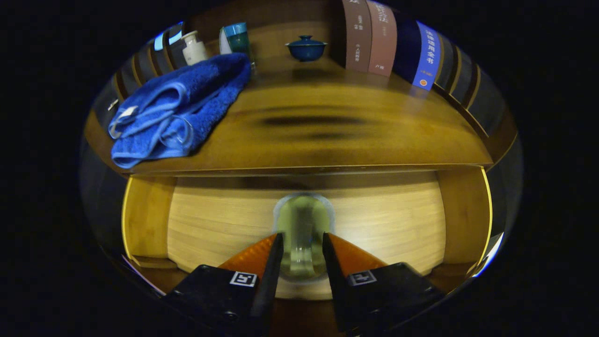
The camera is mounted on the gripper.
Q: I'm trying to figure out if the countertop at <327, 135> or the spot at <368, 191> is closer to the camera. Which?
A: Pretty sure it's the countertop at <327, 135>.
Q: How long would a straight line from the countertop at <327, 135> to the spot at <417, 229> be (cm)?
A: They're about 19.4 cm apart.
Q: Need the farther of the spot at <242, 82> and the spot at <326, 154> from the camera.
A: My answer is the spot at <242, 82>.
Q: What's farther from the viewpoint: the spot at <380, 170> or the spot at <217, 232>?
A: Probably the spot at <217, 232>.
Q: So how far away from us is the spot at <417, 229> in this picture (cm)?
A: About 15.6 cm from the camera.
